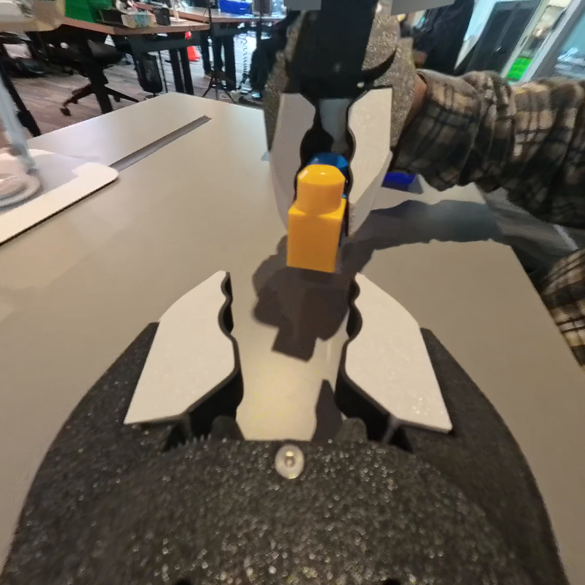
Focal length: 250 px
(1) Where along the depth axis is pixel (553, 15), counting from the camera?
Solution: 302.0 centimetres
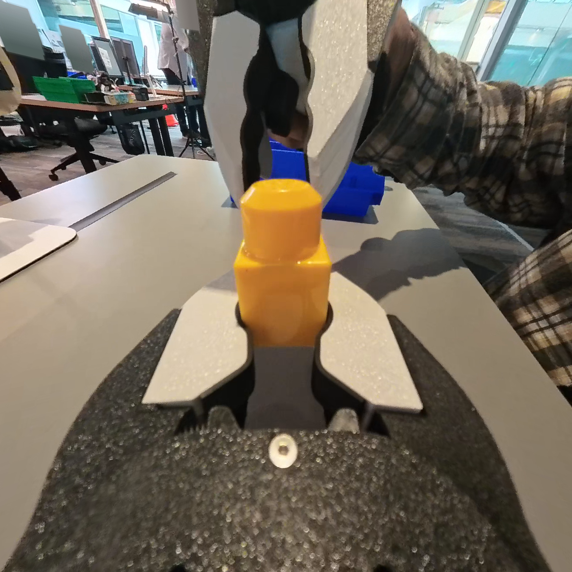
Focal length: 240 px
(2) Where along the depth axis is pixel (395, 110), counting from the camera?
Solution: 20.0 centimetres
